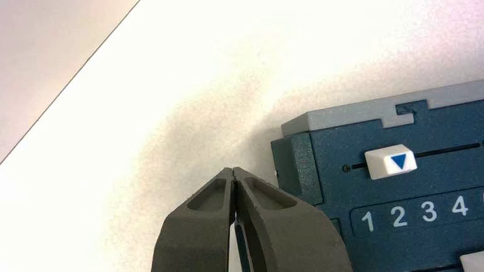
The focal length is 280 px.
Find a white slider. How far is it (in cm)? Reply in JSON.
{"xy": [391, 161], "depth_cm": 13.4}
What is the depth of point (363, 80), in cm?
23.9
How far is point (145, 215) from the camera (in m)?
0.24
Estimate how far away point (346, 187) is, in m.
0.15
